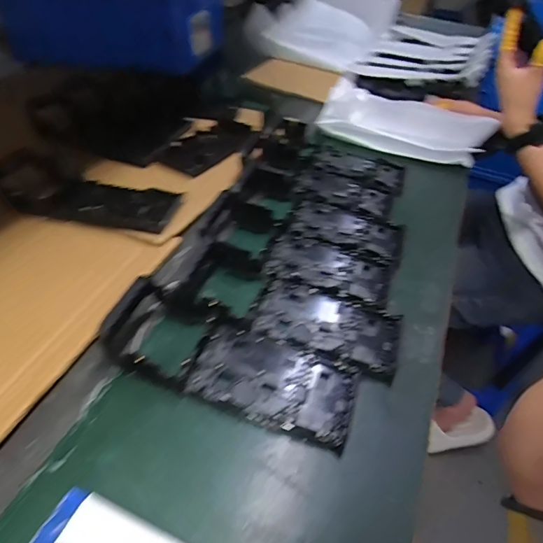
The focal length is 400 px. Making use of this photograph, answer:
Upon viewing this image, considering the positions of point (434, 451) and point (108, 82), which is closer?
point (108, 82)

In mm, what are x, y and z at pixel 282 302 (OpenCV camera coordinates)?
(11, 32, 409)

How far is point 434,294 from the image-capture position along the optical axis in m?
0.45

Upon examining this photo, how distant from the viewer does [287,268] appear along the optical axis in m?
0.45

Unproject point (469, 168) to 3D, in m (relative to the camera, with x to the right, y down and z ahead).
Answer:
(0.330, -0.171, 0.668)

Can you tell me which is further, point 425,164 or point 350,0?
point 350,0

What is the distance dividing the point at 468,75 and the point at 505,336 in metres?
0.72

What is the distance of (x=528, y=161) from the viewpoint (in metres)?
0.61

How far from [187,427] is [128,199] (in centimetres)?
30.1

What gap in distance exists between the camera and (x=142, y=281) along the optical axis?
356mm

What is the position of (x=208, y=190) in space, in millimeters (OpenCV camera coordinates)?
(-81, -103, 510)

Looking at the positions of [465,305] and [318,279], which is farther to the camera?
[465,305]

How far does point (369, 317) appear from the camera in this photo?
409 millimetres

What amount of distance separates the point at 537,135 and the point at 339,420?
22.90 inches

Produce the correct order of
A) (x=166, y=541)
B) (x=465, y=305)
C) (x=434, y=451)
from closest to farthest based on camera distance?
(x=166, y=541)
(x=465, y=305)
(x=434, y=451)

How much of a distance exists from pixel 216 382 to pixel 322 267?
18.3 centimetres

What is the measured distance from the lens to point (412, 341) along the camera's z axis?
400 millimetres

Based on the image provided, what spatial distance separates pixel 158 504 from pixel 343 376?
177 mm

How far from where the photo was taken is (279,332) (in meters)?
0.38

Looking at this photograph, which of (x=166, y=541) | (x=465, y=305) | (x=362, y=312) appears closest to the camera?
(x=166, y=541)

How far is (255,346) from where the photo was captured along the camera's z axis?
369mm

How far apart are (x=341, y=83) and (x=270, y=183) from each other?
0.38 meters

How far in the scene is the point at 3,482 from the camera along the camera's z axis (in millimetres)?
283
